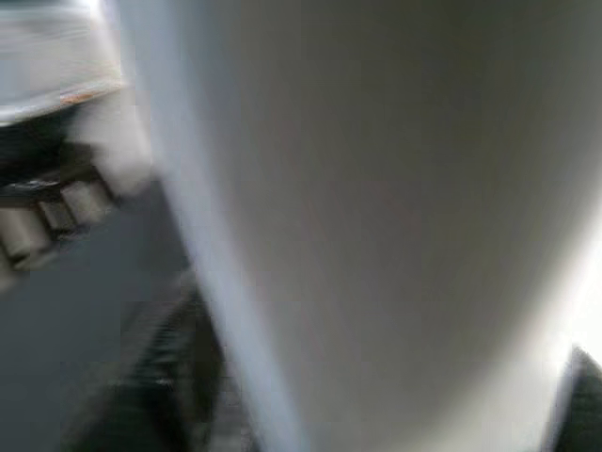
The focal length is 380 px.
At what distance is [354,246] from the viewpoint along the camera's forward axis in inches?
2.47

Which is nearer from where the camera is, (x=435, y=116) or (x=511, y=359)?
(x=435, y=116)

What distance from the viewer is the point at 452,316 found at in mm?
77

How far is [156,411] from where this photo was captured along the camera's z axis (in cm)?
6.3

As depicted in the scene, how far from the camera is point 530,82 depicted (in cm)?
6.1

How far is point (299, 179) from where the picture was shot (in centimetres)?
6.3

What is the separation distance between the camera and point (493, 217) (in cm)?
6.8

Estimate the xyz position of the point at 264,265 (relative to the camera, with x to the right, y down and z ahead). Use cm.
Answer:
(-0.6, 0.7, 5.9)

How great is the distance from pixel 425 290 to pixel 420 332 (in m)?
0.011

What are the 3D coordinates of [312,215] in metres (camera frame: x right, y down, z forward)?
(0.002, -0.001, 0.063)

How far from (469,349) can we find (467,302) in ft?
0.045

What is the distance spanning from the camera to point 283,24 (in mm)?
58

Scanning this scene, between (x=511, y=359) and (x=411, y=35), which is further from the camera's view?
(x=511, y=359)

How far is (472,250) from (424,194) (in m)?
0.017

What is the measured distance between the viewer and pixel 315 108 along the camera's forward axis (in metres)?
0.060

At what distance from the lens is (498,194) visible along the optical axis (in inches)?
2.62

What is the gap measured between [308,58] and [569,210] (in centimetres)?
5.1

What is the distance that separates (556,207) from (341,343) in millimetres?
44

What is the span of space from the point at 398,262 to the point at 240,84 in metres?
0.040

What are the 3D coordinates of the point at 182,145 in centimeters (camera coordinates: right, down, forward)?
(-2.2, -1.4, 7.0)
